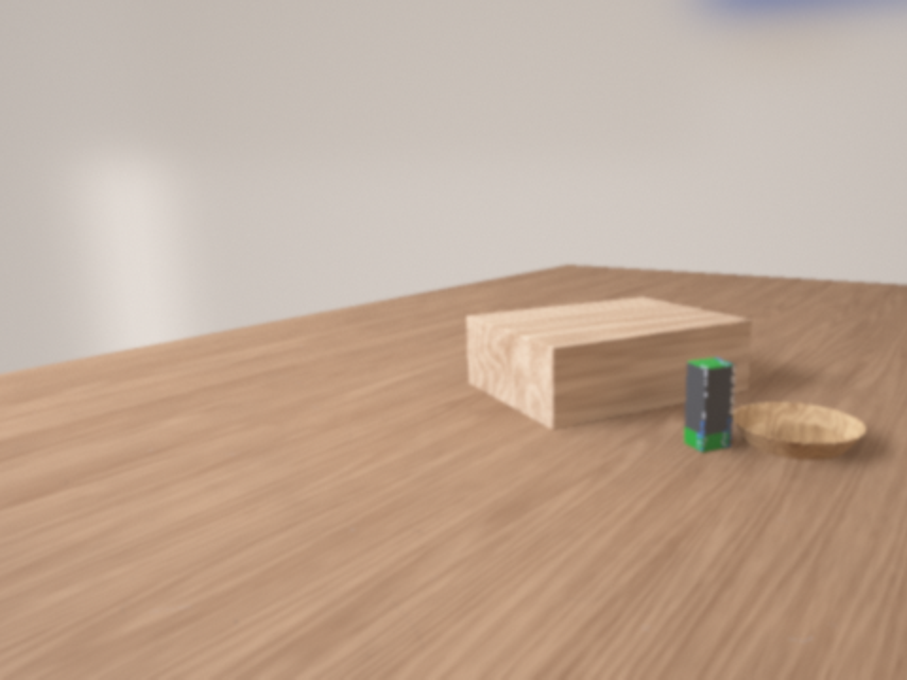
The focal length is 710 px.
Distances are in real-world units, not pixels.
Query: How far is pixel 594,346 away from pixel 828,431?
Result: about 170 millimetres
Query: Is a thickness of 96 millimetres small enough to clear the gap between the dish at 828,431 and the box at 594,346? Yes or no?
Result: no
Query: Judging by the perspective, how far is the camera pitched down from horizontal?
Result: about 12°
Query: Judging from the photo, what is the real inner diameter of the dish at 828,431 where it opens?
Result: about 81 millimetres
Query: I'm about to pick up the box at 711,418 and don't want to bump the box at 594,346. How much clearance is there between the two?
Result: about 68 millimetres
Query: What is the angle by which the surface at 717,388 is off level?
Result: about 90°
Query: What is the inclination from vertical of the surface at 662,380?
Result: about 0°
